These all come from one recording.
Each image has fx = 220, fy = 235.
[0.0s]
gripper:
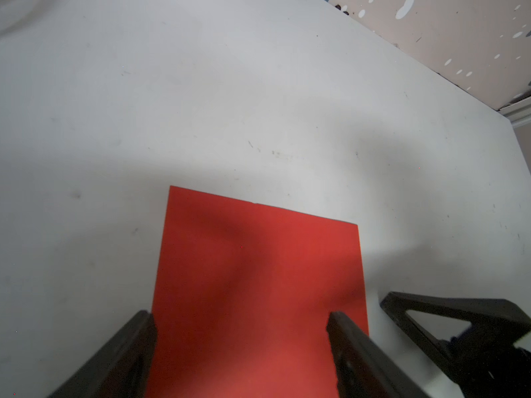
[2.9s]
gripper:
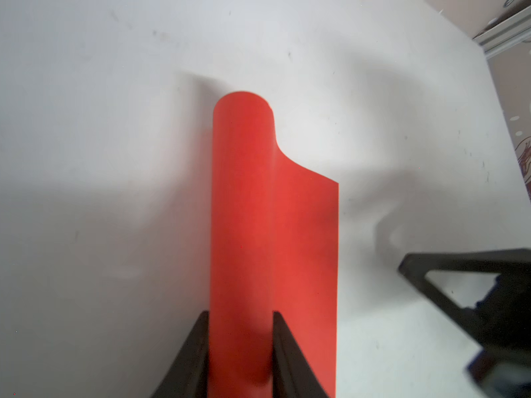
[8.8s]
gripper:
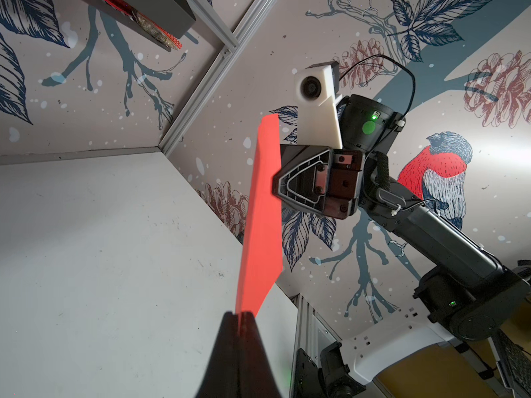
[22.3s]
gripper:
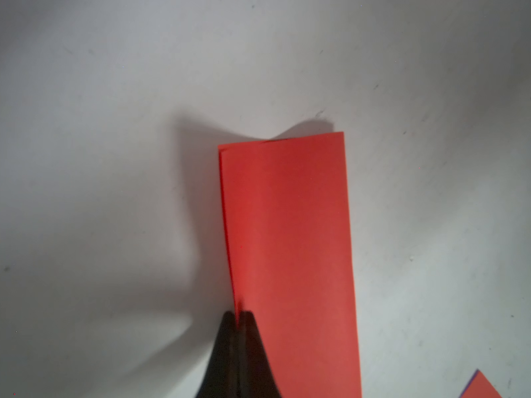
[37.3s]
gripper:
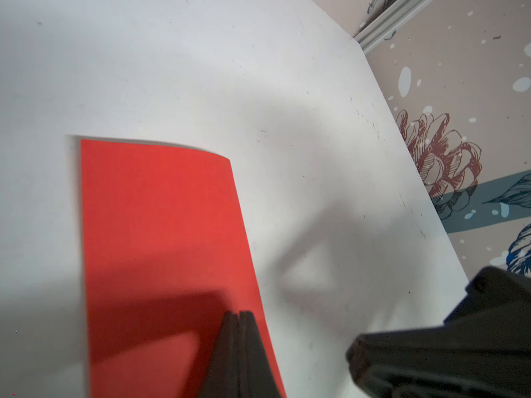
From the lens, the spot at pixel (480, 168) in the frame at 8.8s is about 26 inches away.
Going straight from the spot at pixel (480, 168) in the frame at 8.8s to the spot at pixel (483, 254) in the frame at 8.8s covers 18 inches.
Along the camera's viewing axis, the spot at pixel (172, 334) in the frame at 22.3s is 4 inches out.
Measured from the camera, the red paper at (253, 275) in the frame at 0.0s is 5 inches away.
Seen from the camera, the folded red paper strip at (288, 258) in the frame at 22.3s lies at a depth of 4 inches.
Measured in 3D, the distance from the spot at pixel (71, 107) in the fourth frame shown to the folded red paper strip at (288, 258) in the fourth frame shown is 4 inches.
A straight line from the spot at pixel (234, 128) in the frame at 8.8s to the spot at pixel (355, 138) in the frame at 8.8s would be 22 inches long.
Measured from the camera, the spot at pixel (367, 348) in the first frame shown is 3 inches away.
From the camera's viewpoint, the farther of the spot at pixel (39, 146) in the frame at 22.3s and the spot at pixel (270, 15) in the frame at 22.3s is the spot at pixel (270, 15) in the frame at 22.3s.
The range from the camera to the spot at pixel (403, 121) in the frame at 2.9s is 9 inches.
